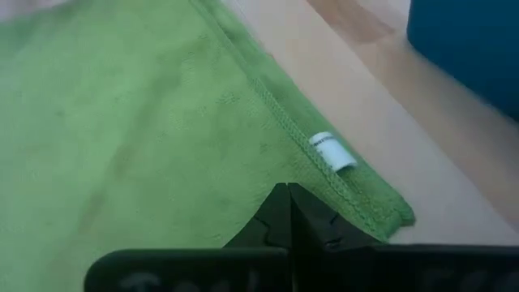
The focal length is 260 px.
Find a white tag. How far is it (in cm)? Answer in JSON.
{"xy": [339, 159], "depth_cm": 11.8}
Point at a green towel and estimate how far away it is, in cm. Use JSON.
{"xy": [159, 121], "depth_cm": 15.0}
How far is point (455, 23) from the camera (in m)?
0.108
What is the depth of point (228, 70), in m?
0.163
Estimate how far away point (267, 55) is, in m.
0.167
